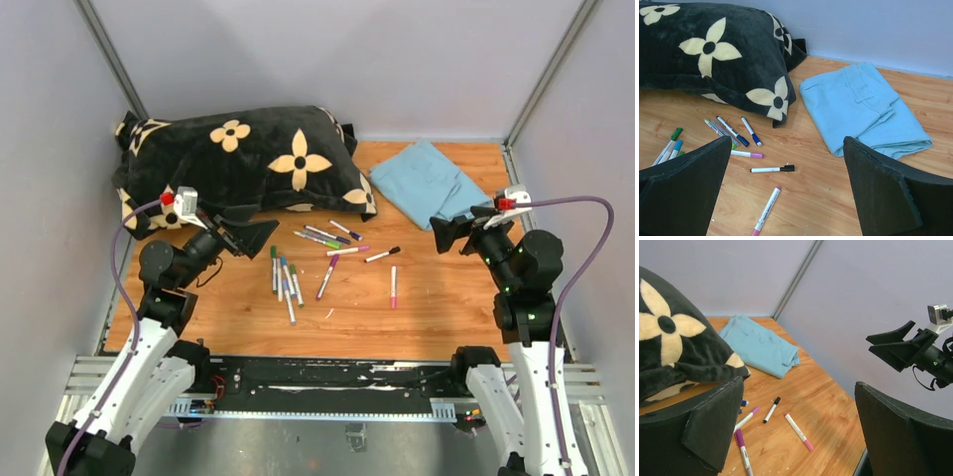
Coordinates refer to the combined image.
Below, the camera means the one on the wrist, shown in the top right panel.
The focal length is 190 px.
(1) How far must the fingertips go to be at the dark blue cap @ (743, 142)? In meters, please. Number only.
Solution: 0.363
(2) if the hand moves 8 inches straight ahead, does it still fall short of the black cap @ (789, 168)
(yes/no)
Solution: no
